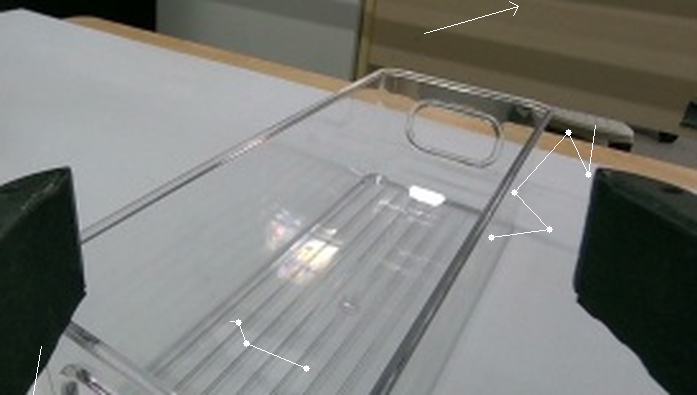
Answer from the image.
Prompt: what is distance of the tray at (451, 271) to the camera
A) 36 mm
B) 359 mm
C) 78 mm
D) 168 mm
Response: D)

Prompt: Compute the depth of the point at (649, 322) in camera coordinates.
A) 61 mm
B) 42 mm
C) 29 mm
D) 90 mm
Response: D)

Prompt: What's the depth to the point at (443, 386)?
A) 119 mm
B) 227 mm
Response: B)

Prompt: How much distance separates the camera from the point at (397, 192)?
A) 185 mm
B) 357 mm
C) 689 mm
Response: B)

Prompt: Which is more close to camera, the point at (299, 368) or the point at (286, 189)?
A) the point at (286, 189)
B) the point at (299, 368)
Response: B)

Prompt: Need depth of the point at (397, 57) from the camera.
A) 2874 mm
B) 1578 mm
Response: B)

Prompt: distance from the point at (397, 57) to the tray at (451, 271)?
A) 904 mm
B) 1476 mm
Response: B)

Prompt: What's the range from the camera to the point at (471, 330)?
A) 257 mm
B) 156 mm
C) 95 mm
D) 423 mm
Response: A)

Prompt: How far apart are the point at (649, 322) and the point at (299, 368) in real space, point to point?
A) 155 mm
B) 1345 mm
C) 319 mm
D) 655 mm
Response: A)

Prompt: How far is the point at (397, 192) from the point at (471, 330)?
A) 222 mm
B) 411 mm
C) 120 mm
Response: C)

